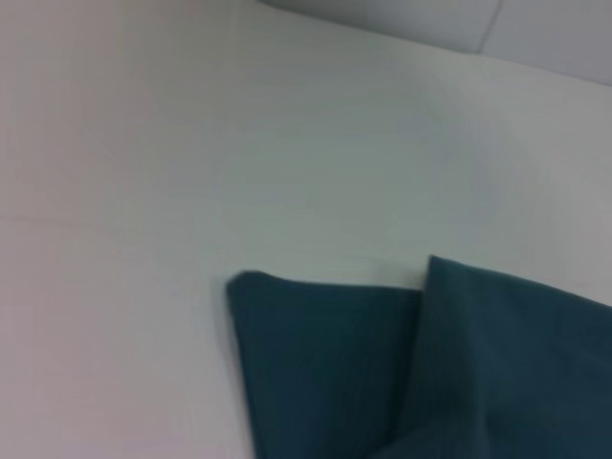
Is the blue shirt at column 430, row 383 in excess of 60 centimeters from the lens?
No.
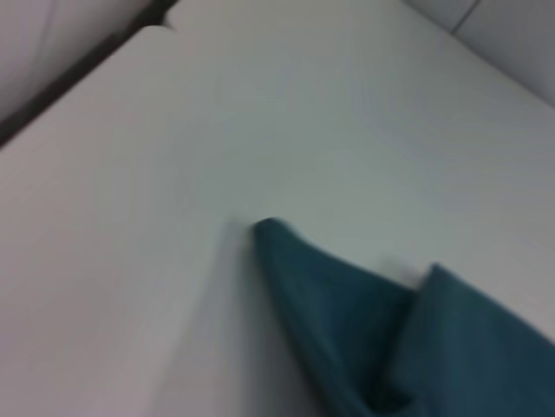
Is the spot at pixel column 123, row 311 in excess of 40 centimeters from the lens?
No.
